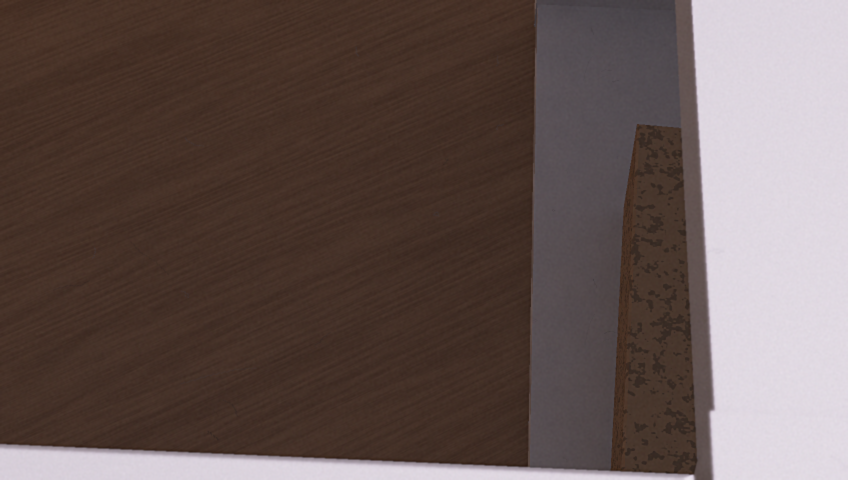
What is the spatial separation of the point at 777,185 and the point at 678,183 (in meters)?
0.36

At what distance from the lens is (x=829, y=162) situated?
0.18 meters

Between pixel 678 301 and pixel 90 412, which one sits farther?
pixel 90 412

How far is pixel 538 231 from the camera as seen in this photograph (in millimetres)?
576

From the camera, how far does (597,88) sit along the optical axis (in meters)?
0.61

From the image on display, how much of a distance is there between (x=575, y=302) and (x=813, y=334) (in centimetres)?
39.5

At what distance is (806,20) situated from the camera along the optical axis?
188 mm

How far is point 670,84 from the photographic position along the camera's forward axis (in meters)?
0.61

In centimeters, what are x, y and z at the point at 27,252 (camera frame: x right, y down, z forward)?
(-12.7, 0.4, 58.2)

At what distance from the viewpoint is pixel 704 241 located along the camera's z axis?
0.17 meters

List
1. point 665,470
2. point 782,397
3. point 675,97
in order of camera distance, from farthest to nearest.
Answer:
1. point 675,97
2. point 665,470
3. point 782,397

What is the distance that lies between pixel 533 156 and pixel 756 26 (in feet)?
1.38

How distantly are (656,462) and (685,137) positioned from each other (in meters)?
0.30

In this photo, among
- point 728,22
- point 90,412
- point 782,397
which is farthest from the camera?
point 90,412

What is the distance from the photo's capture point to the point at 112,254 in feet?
1.91

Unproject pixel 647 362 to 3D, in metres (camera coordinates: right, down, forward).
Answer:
(0.061, 0.033, 0.495)

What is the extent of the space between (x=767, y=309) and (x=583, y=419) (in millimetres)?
371

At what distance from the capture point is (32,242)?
58.4 cm

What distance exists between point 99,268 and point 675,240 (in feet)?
0.61

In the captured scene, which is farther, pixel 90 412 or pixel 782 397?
pixel 90 412

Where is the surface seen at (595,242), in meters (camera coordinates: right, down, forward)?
(0.054, 0.001, 0.573)

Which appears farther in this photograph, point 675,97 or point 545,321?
point 675,97

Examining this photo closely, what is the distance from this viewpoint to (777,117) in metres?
0.18
